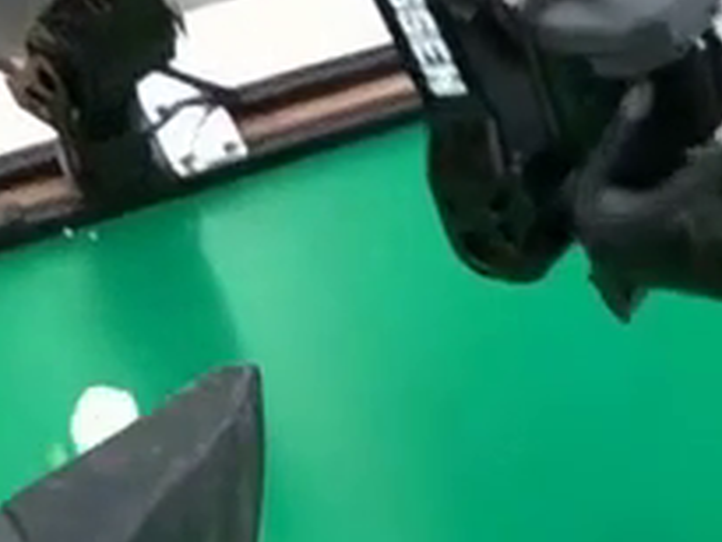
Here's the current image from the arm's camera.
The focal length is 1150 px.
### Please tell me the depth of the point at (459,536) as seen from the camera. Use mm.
~614 millimetres.

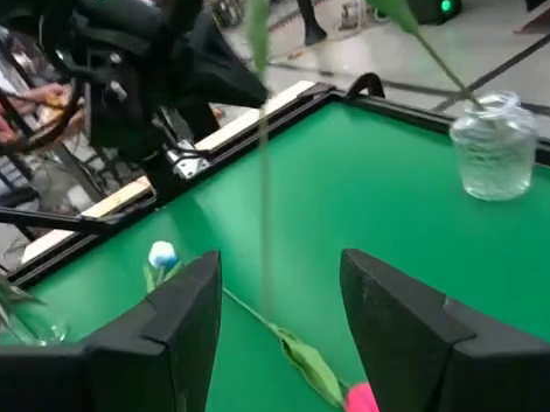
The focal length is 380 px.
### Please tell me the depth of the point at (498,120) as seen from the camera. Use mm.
~384 millimetres.

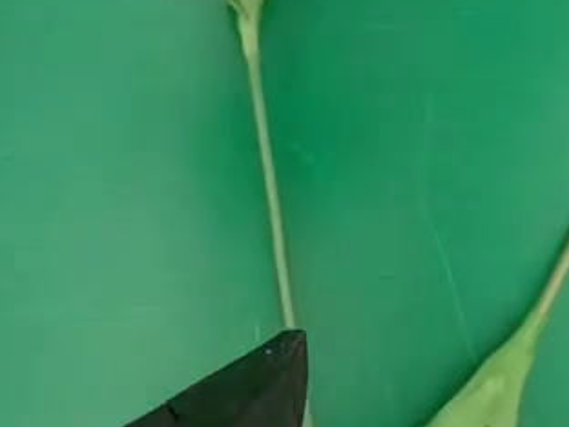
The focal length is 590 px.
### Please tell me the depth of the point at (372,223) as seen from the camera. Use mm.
~248 millimetres.

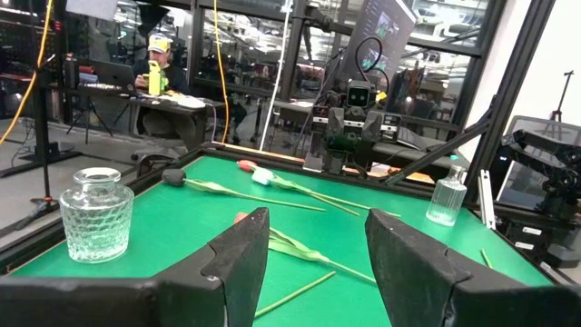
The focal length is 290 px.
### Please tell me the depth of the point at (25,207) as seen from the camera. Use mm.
~1768 millimetres.

